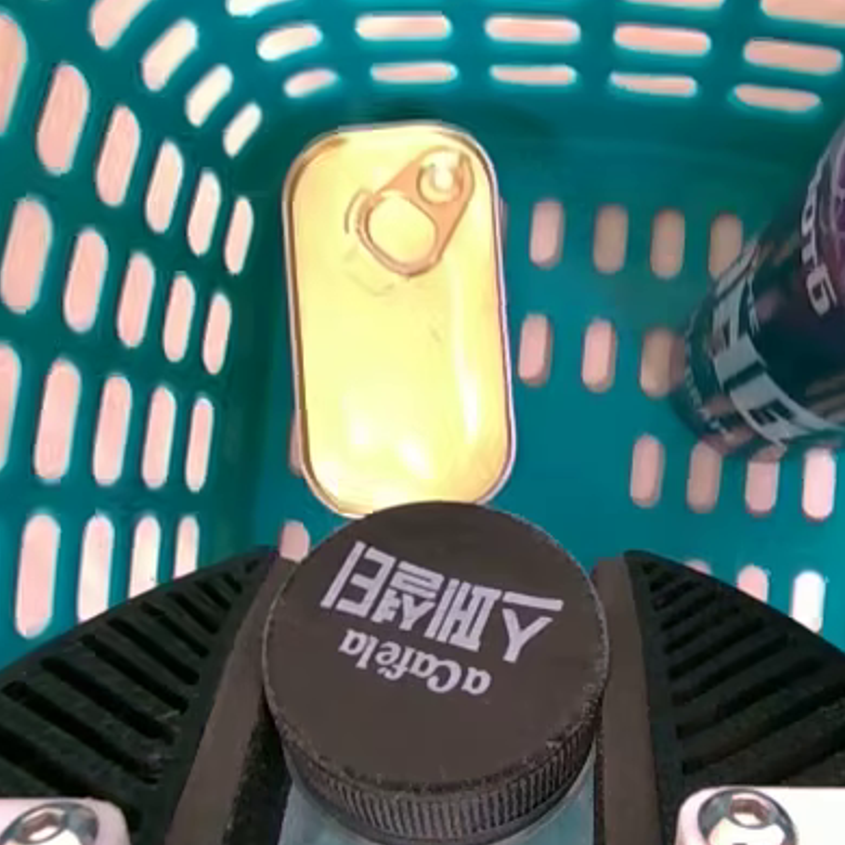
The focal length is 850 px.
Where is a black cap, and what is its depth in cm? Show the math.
Position in the image: (436, 642)
Edges: (265, 678), (603, 678)
Size in the image = 603 - 265 = 338 px
Real size ~ 3.7 cm
Depth = focal length * real size / size in the image = 850 * 3.7 / 338 = 9.3 cm
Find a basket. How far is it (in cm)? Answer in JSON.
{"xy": [57, 406], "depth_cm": 18.2}
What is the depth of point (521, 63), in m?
0.23
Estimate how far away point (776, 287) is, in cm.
14.8
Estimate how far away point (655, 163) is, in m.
0.26
